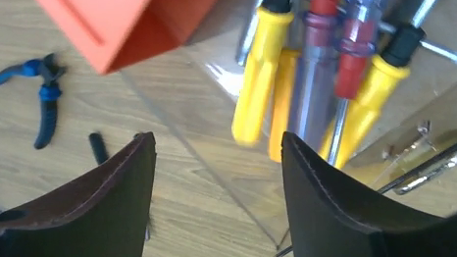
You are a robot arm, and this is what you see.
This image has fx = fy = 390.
After a quarter turn clockwise, is the yellow-handled screwdriver @ (389, 69) above or below the pliers @ (45, 67)?

below

A robot ignoring depth compares the image sizes of the pliers @ (45, 67) and the yellow-handled screwdriver @ (389, 69). Would it overestimate or underestimate the true size of the pliers @ (45, 67) relative to the yellow-handled screwdriver @ (389, 69)?

underestimate

Going straight to the pliers @ (45, 67) from the yellow-handled screwdriver @ (389, 69), does the wrist move toward the image's left or right side?

left

